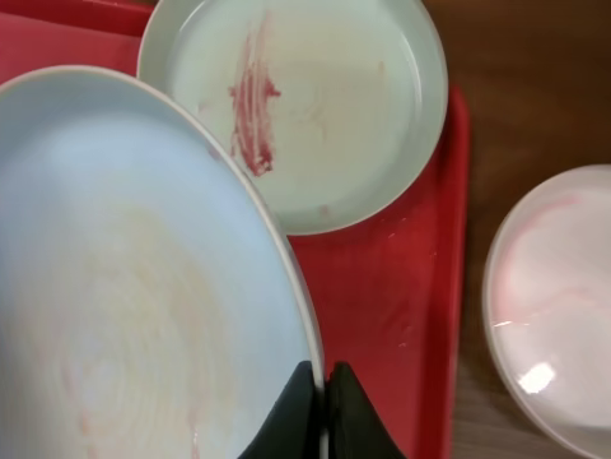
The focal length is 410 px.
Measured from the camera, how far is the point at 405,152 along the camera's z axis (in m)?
0.256

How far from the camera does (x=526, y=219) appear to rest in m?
0.251

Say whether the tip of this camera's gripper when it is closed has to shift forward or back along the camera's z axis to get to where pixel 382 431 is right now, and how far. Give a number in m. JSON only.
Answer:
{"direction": "back", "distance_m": 0.033}

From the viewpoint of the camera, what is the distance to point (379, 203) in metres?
0.244

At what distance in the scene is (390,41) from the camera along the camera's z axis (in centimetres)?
26.4

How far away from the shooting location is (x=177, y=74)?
0.253 meters

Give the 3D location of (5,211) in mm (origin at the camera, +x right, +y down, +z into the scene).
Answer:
(-97, -6, 137)

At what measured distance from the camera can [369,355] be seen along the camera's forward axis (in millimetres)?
248

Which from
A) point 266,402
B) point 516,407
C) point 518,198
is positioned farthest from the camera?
point 518,198

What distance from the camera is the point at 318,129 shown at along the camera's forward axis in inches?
10.21

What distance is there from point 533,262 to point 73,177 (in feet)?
0.820

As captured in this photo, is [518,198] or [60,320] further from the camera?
[518,198]

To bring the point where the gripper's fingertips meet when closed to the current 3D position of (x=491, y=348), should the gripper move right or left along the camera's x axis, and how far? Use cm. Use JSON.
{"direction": "right", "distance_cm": 10.7}

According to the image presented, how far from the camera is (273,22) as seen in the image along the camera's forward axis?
0.856 ft

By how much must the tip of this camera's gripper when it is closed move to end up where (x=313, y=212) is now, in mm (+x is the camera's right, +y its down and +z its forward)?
(1, -45, 160)

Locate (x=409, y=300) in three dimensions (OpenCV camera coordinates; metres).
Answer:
(0.065, 0.044, 0.256)

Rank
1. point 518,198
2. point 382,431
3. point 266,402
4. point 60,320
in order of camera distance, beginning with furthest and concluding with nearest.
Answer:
point 518,198 → point 60,320 → point 266,402 → point 382,431

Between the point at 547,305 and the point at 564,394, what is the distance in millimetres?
55

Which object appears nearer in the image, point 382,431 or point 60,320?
point 382,431

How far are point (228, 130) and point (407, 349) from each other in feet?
0.571

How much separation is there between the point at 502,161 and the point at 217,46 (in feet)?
0.668

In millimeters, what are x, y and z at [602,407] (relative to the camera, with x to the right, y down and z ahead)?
(184, 110, 246)

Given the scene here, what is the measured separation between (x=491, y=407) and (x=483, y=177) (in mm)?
147

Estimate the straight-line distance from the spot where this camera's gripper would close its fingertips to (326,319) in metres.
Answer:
0.157

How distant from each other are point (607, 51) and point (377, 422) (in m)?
0.364

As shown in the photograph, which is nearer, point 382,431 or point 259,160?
point 382,431

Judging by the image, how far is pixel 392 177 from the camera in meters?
0.253
